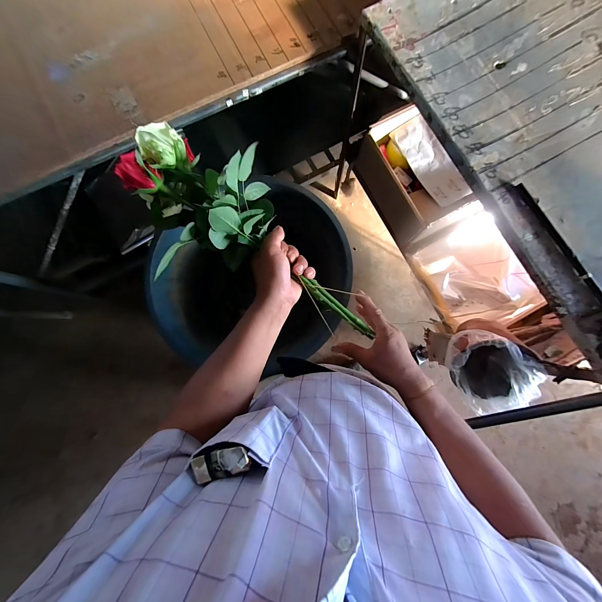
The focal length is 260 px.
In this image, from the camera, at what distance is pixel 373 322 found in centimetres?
40.3

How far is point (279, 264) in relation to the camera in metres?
0.353

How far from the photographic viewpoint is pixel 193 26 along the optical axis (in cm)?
68.4

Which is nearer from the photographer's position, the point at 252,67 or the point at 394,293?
the point at 252,67

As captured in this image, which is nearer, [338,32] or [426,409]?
[426,409]

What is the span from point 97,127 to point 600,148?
112.5 cm

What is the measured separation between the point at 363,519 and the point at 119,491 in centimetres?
20.7

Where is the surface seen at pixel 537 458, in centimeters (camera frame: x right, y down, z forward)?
(113.0, 75.2, 125.1)

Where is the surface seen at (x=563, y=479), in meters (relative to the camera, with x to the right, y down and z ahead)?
(1.234, 0.837, 1.231)

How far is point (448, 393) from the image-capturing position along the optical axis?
120.8 centimetres

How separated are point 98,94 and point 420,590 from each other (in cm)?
102.6

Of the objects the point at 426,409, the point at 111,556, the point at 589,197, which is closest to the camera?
the point at 111,556

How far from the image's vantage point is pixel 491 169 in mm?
541

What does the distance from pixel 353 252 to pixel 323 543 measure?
1271 mm

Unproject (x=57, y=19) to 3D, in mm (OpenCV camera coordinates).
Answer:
(-653, -756, 703)

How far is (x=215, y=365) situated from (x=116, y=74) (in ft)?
2.649

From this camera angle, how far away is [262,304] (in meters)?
0.352

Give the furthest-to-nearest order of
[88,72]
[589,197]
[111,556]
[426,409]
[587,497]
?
[587,497] → [88,72] → [589,197] → [426,409] → [111,556]

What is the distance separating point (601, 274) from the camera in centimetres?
50.1

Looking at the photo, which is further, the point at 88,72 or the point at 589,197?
the point at 88,72

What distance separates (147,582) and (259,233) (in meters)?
0.339

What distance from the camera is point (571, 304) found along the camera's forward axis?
500 mm

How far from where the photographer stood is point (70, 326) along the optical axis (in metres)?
1.354
